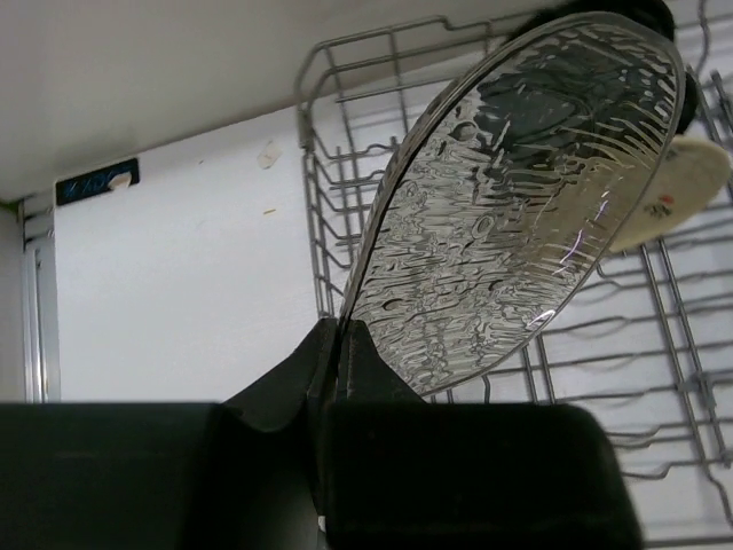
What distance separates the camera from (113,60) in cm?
38.6

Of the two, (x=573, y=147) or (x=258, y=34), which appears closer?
(x=573, y=147)

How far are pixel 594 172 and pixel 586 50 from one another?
2.22 inches

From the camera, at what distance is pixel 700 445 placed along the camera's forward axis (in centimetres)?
35.0

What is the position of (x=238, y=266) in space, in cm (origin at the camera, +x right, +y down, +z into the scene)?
(-12.2, -1.3, 46.2)

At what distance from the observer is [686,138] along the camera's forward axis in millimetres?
273

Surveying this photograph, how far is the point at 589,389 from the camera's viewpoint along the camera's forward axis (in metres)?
0.376

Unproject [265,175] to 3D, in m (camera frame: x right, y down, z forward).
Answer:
(-0.098, -0.110, 0.477)

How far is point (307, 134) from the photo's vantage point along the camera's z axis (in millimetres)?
453

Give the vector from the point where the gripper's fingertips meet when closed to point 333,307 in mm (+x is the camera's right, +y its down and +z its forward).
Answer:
(-18, 10, 284)

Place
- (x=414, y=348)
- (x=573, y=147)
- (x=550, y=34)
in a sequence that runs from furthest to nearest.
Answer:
(x=414, y=348), (x=573, y=147), (x=550, y=34)

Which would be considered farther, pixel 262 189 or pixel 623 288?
pixel 262 189

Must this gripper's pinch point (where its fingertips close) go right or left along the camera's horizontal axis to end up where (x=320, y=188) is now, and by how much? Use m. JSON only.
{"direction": "left", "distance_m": 0.033}

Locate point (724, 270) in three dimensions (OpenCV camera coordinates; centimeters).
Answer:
(30.7, -0.7, 37.3)

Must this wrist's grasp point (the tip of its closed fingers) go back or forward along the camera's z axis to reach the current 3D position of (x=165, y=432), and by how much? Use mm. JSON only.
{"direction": "back", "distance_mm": 116}

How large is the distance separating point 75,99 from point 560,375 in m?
0.509

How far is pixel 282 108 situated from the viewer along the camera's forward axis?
1.615 feet

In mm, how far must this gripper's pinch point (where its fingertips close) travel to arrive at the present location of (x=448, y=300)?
56

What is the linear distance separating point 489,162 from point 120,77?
39.4 centimetres

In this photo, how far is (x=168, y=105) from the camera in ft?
1.495

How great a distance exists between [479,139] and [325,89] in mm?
361

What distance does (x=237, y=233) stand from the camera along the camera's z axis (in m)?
0.470

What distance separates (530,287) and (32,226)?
23.35 inches

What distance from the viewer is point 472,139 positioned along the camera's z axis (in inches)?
5.43

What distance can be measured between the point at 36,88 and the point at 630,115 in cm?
46.9

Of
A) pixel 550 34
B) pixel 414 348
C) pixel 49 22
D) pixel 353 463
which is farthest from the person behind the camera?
pixel 49 22

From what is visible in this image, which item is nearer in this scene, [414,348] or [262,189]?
[414,348]
